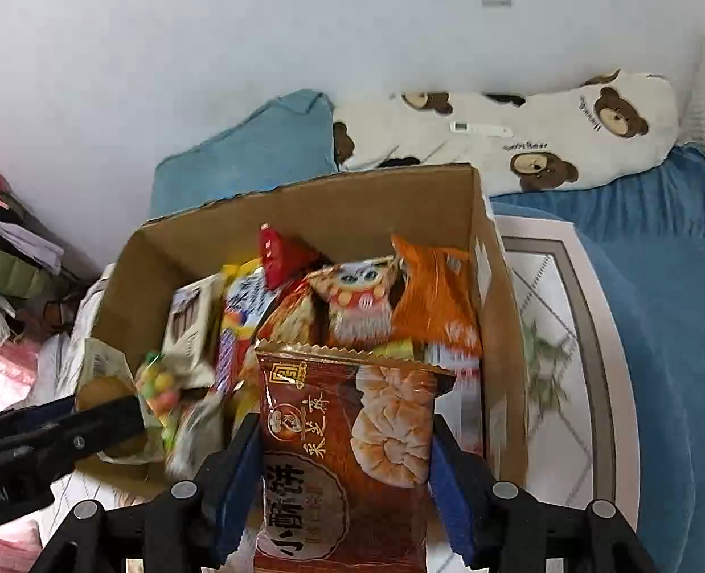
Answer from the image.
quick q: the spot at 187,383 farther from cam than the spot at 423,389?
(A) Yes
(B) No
A
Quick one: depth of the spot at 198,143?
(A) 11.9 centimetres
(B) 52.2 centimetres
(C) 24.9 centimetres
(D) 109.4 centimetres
D
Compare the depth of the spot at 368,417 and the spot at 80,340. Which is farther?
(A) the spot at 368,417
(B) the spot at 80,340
B
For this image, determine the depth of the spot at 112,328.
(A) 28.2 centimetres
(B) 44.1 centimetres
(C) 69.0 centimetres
A
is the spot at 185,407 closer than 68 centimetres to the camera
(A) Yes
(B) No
A
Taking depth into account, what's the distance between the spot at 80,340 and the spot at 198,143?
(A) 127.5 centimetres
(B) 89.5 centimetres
B
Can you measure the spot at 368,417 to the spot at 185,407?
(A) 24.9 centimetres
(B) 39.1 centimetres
A
